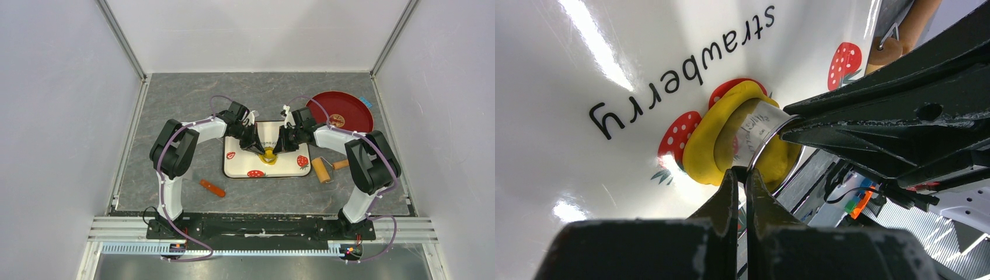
- Work out how far left or right the dough seen at (700, 152) is from the claw.
- left: 0.024 m
